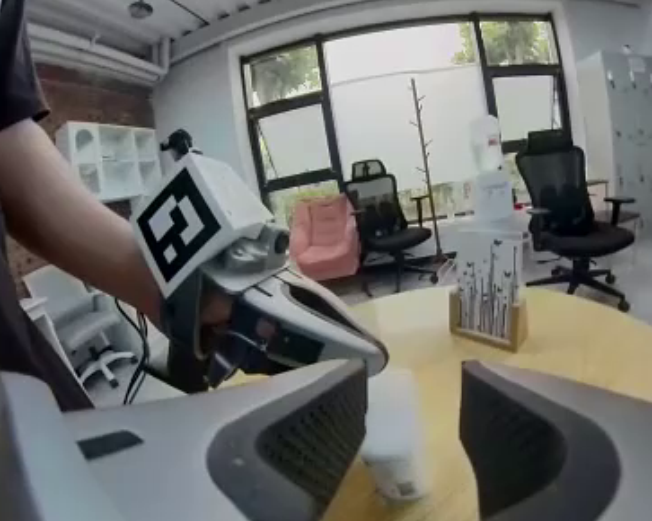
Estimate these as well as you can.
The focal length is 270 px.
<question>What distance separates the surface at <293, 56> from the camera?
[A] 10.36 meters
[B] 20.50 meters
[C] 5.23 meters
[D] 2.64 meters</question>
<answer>D</answer>
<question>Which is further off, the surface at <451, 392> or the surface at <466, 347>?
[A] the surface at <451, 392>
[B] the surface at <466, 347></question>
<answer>B</answer>
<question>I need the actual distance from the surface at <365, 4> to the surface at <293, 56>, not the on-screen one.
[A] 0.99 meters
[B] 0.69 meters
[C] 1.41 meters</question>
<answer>A</answer>
